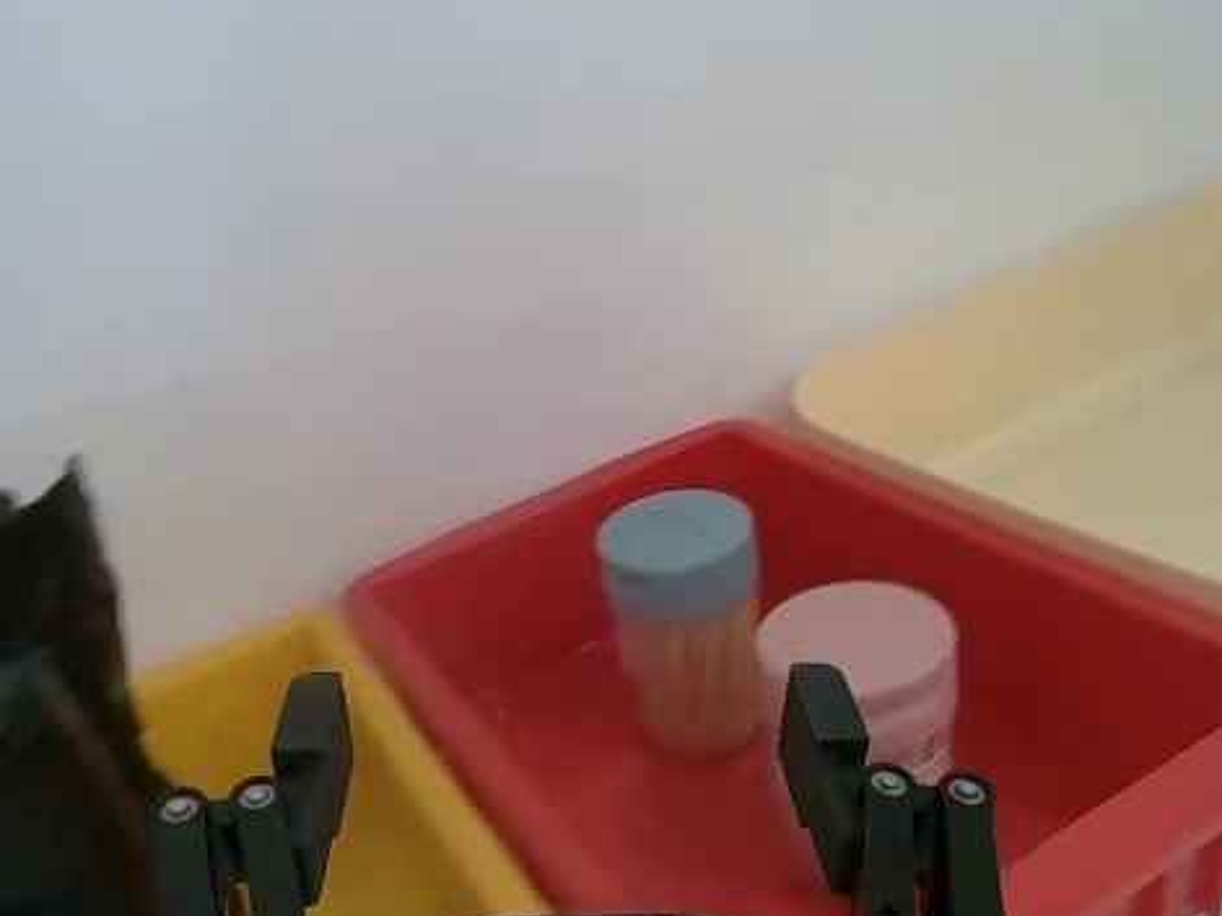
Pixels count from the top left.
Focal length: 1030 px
Width of the grey-blue lid near (x=681, y=548) please.
4.8 cm or so.
Guess how far the grey-blue lid near (x=681, y=548) is from the lens.
The grey-blue lid near (x=681, y=548) sits about 32.5 cm away.
what is distance between the grey-blue lid near (x=681, y=548) and the pink lid near (x=883, y=631)
7.0 cm
